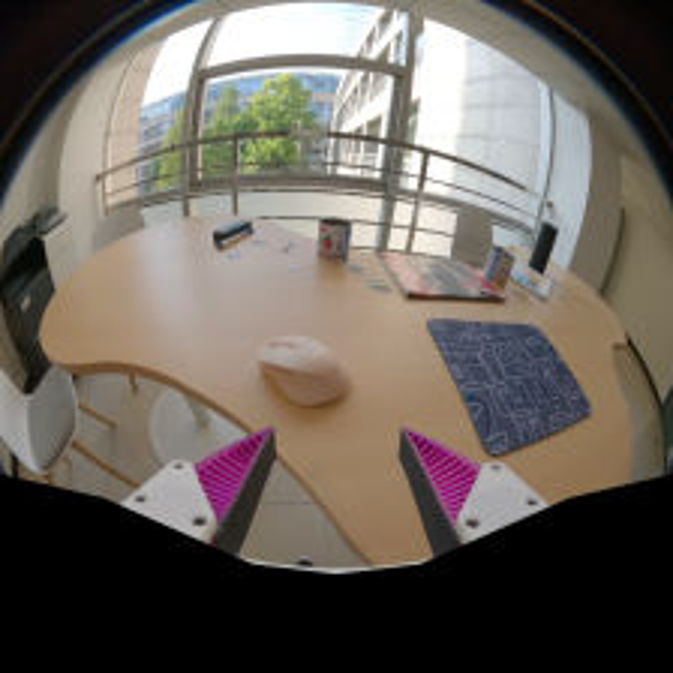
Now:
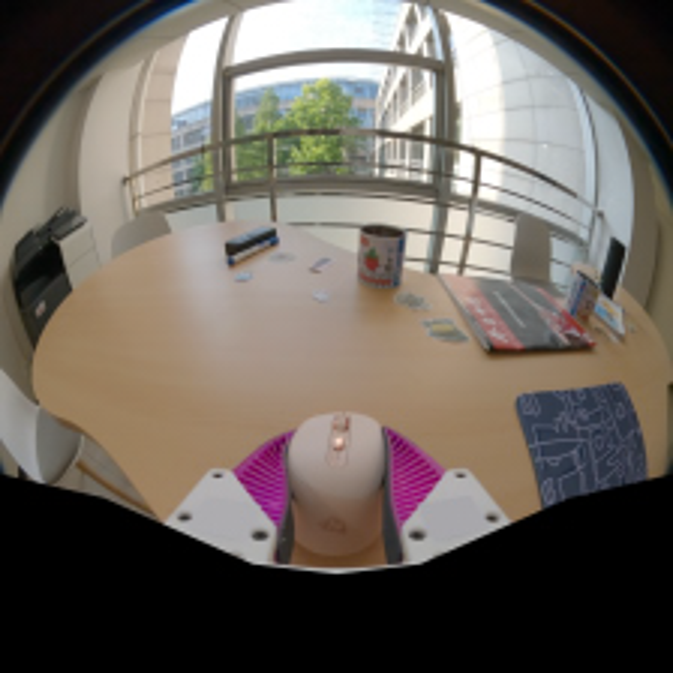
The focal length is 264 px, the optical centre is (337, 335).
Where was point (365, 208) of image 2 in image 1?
[315, 203]
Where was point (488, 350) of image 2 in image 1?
[407, 295]
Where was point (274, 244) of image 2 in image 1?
[251, 233]
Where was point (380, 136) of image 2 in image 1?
[335, 137]
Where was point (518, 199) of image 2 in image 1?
[466, 193]
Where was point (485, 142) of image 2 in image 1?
[438, 139]
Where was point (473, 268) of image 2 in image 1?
[416, 254]
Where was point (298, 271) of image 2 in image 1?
[273, 252]
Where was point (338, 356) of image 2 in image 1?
[308, 299]
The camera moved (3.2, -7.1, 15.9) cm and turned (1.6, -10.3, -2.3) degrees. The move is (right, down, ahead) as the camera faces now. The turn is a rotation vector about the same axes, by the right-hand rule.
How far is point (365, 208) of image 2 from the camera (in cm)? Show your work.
Same point in image 1: (315, 203)
Lens distortion: too large to triangulate
Depth: about 157.2 cm
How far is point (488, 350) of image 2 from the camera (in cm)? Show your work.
Same point in image 1: (407, 295)
Lens distortion: too large to triangulate
Depth: about 28.3 cm
